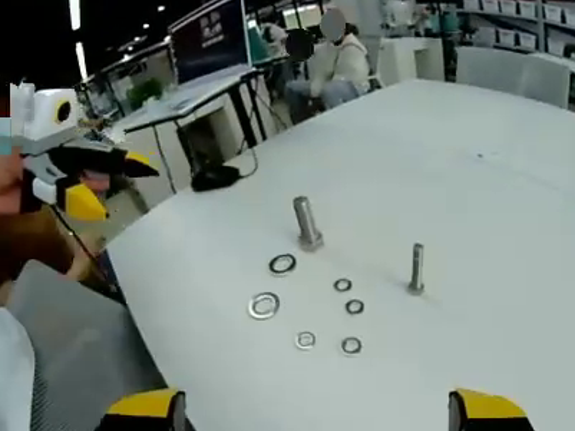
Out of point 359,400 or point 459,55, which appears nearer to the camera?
point 359,400

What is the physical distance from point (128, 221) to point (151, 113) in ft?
7.126

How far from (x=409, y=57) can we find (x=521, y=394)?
3500 mm

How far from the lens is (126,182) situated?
3.357 m

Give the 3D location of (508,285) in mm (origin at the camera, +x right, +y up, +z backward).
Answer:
(228, -64, -248)

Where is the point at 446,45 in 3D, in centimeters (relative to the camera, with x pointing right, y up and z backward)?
(181.3, 210.7, -284.0)

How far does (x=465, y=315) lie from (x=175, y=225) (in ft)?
1.543

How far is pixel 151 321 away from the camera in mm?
341

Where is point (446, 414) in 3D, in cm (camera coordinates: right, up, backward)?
(12.3, -14.8, -17.2)

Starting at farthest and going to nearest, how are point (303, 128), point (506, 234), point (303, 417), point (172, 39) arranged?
point (172, 39) > point (303, 128) > point (506, 234) > point (303, 417)

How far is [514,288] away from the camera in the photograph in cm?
24.3

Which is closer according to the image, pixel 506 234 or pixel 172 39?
pixel 506 234

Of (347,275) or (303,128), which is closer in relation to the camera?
(347,275)

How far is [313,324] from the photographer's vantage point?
281 millimetres

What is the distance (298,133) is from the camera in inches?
29.12

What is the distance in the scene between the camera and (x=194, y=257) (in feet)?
1.401

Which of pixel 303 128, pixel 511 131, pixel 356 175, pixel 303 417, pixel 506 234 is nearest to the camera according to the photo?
pixel 303 417

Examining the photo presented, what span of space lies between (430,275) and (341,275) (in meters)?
0.097

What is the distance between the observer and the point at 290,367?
0.248 meters

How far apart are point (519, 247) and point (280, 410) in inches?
12.56

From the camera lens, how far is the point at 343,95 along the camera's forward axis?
2047mm

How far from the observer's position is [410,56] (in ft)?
9.413

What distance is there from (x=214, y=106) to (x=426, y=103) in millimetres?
1791
